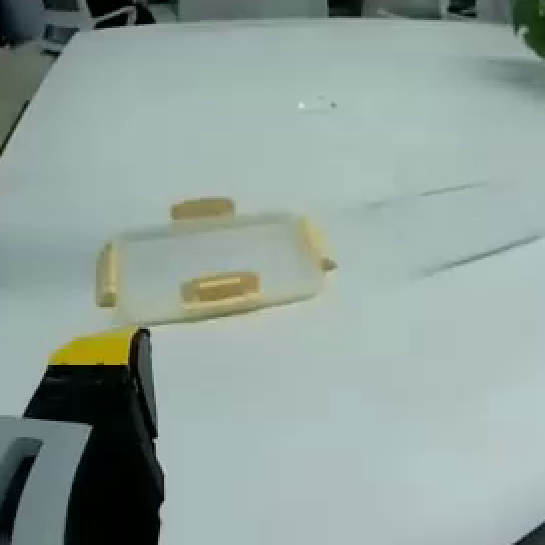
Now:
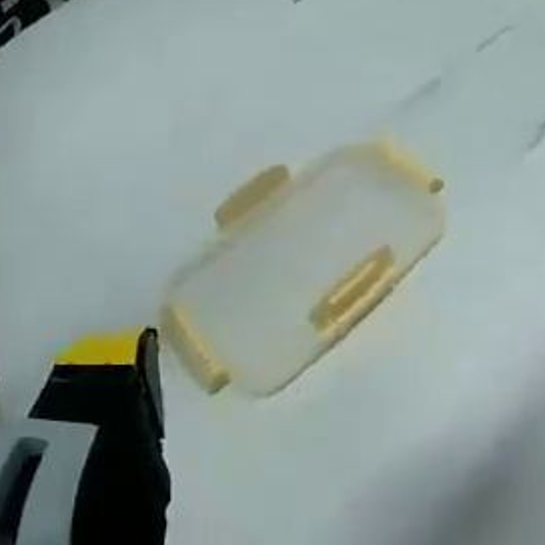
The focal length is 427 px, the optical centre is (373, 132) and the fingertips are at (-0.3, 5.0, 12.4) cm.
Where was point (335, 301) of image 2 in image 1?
[203, 287]
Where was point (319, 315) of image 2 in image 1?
[188, 290]
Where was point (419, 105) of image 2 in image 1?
[361, 213]
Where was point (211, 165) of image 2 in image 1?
[193, 183]
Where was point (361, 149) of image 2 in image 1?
[296, 220]
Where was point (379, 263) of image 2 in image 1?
[245, 281]
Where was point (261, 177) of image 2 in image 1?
[214, 200]
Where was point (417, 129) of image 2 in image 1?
[346, 225]
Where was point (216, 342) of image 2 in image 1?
[124, 280]
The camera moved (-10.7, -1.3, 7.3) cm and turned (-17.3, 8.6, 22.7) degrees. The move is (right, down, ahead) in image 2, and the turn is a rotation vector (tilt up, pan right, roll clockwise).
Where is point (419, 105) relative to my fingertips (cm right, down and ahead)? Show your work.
In image 1: (361, 213)
Lens distortion: small
With the camera's turn undone = (361, 213) rotated by (17.3, -8.6, -22.7) degrees = (305, 97)
Parallax in x = 305 - 419 = -114 px
Pixels from centre = 305 - 373 = -68 px
Depth = (focal length * move right - pixels from centre * move ahead) / parallax = (427 * (-10.7) - (-68) * 7.3) / (-114) = (-4568.9 - (-496.4)) / (-114) = -4072.5 / (-114) = 35.7 cm
Right of the camera = (x - centre x) * depth / focal length = (419 - 373) * 35.7 / 427 = 3.8 cm
Down from the camera = (y - centre y) * depth / focal length = (105 - 132) * 35.7 / 427 = -2.3 cm
Offset = (right, down, depth) - fingertips = (3.8, -2.3, 35.7) - (-0.3, 5.0, 12.4) = (4.1, -7.3, 23.3) cm
If I closed now, would that point be between the fingertips? no
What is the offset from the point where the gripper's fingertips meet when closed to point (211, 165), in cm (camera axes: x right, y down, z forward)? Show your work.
In image 1: (193, 183)
Lens distortion: large, but it has little effect on this depth
With the camera's turn undone = (193, 183) rotated by (17.3, -8.6, -22.7) degrees = (128, 139)
Parallax in x = 128 - 211 = -83 px
Pixels from centre = 128 - 373 = -245 px
Depth = (focal length * move right - pixels from centre * move ahead) / parallax = (427 * (-10.7) - (-245) * 7.3) / (-83) = (-4568.9 - (-1788.5)) / (-83) = -2780.4 / (-83) = 33.5 cm
Right of the camera ~ -13.4 cm
Down from the camera ~ 2.7 cm
Offset = (right, down, depth) - fingertips = (-13.4, 2.7, 33.5) - (-0.3, 5.0, 12.4) = (-13.1, -2.3, 21.1) cm
If I closed now, would that point be between the fingertips? no
